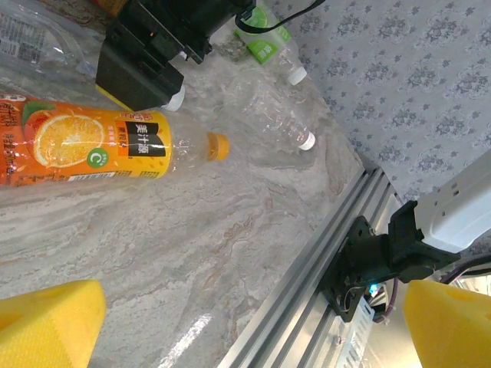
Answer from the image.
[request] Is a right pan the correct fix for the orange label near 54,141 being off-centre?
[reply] no
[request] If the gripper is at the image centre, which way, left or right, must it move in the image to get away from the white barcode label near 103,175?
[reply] right
